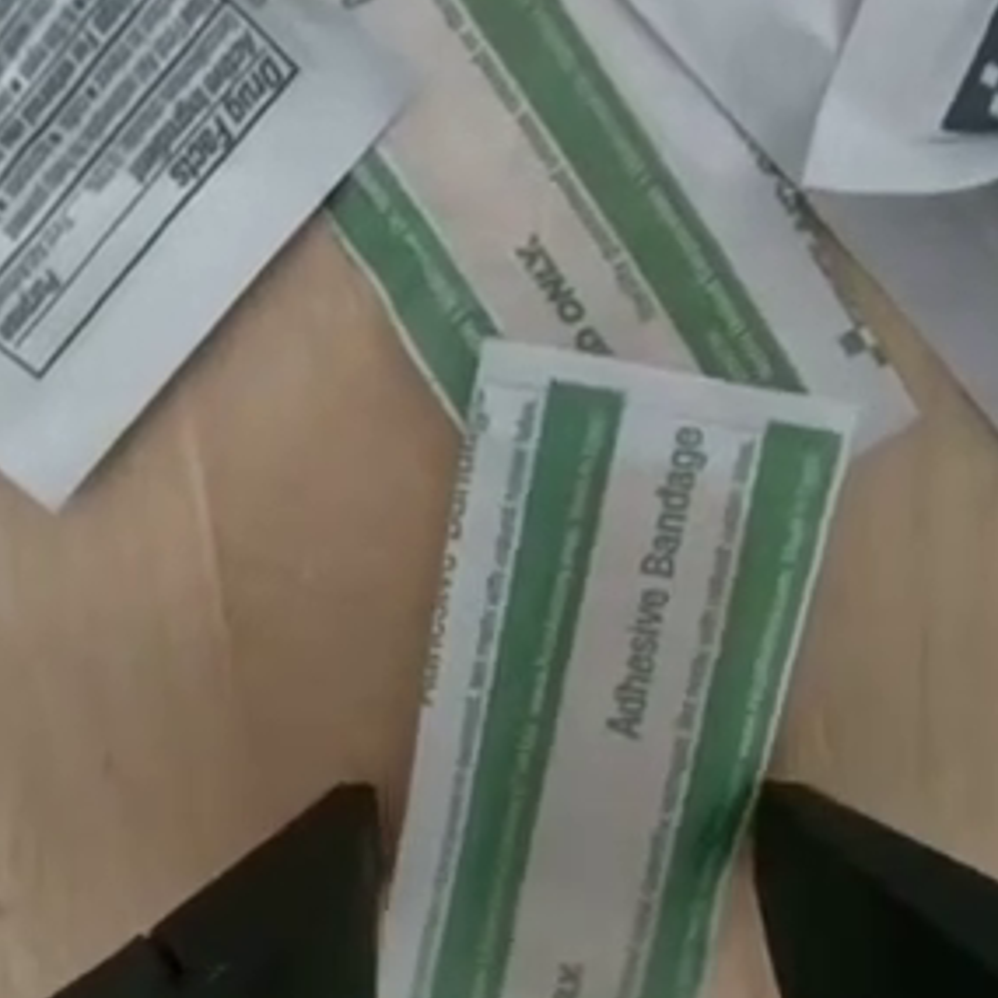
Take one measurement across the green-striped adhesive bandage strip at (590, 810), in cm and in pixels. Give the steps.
Actual size: about 2.9 cm
Endpoints: (414, 781), (738, 835)
Apparent size = sqrt((738 - 414)^2 + (835 - 781)^2) = 328 px
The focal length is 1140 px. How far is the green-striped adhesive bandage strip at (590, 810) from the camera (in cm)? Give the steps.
Depth = focal length * actual size / apparent size = 1140 * 2.9 / 328 = 10.1 cm
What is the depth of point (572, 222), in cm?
8.3
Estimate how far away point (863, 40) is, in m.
0.076
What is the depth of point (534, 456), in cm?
8.8
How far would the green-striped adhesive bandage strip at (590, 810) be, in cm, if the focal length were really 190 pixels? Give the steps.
Depth = focal length * actual size / apparent size = 190 * 2.9 / 328 = 1.7 cm
